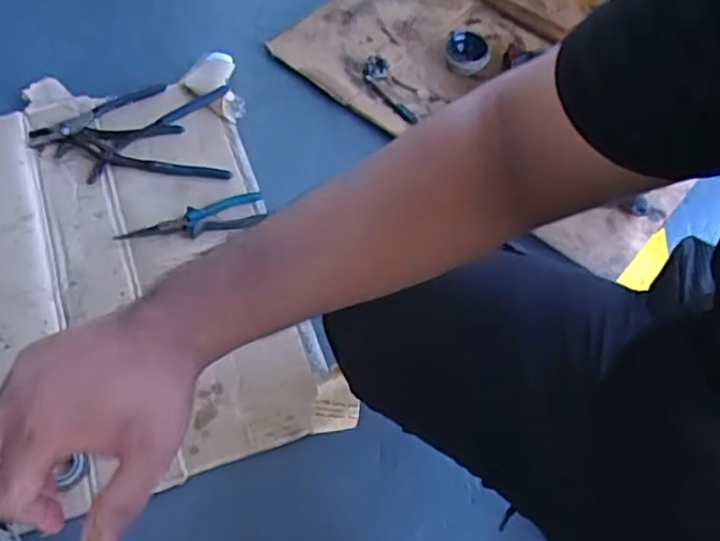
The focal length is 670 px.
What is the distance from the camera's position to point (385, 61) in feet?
3.55

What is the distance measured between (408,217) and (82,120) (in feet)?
2.36

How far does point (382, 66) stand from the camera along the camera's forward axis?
1.07m

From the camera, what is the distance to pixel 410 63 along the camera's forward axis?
3.600 feet

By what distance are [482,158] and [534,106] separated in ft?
0.14

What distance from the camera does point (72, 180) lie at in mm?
920

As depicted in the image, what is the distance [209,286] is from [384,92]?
743 mm

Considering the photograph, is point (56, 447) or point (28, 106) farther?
point (28, 106)

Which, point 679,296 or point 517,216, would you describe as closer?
point 517,216

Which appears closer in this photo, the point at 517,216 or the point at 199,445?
the point at 517,216

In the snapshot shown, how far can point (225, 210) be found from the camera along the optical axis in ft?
2.95

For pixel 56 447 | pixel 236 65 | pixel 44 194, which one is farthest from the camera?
pixel 236 65

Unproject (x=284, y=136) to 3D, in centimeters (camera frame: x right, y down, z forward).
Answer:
(-11.2, -19.9, 98.9)

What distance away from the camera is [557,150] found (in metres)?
0.37

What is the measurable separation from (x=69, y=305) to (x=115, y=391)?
0.55 meters

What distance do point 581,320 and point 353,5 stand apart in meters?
0.82

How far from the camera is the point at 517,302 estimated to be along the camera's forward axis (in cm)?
57.2

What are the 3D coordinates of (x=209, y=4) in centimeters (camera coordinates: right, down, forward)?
(-28.7, -50.7, 127.3)

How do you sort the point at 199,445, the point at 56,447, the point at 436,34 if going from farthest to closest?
the point at 436,34
the point at 199,445
the point at 56,447

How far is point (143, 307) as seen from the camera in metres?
0.38

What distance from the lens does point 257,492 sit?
2.450 feet

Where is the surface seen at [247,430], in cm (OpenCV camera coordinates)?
(-12.9, 18.3, 76.5)

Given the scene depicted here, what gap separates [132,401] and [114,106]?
75.0 cm
